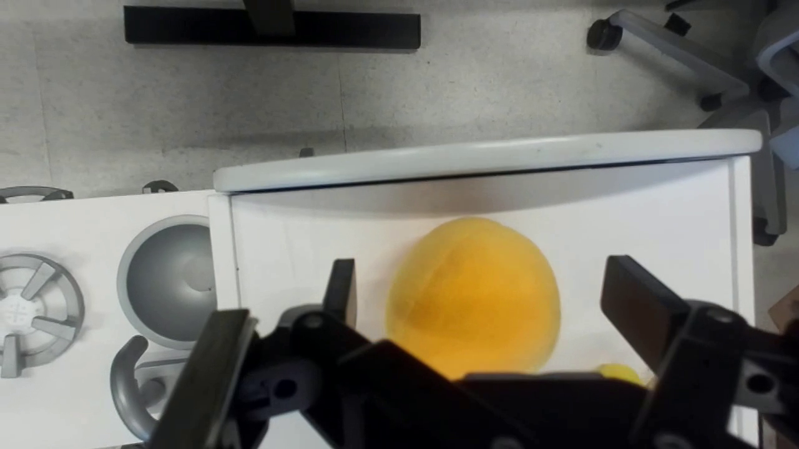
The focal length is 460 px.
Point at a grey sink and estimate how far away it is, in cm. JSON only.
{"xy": [169, 281], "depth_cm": 58.1}
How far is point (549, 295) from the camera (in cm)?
16.5
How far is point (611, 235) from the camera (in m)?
0.219
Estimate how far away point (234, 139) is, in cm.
97.4
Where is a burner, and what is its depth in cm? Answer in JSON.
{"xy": [55, 325], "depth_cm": 51.5}
